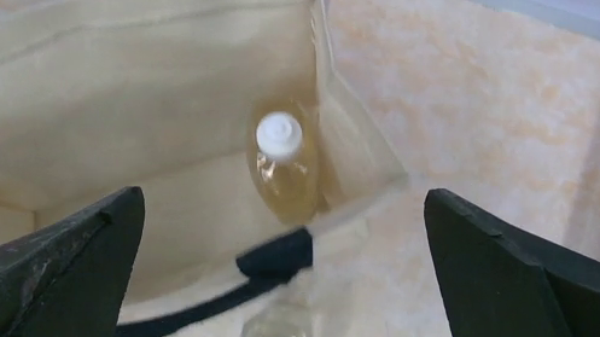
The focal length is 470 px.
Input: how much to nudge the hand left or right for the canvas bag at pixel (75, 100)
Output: 6.0 in to the left
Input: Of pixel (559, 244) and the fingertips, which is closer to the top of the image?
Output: the fingertips
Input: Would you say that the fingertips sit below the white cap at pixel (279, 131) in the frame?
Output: yes
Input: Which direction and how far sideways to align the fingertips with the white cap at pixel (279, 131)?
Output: 0.3 in to the left
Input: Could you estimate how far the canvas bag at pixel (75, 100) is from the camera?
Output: 13.2 in
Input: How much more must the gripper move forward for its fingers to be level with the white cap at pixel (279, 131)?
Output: 4.6 in
